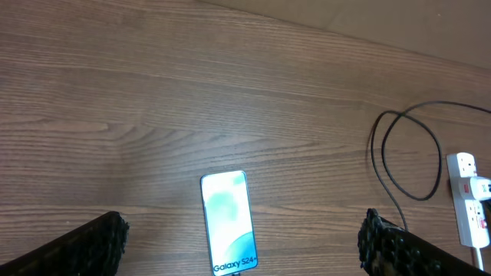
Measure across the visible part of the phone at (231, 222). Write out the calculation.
Physical size ≈ 7.4 cm
Edges: (206, 226), (251, 219)
Size in the image = √((251 - 206)² + (226 - 219)²) = 46 px
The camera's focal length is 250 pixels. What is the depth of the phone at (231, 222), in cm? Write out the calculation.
Distance = focal length · physical size / size in the image = 250 · 7.4 / 46 = 40.2 cm
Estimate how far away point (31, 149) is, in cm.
34.9
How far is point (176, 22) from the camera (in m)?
0.452
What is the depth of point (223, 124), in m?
0.441
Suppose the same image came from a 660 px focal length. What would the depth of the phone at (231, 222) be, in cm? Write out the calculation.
Distance = focal length · physical size / size in the image = 660 · 7.4 / 46 = 106.2 cm
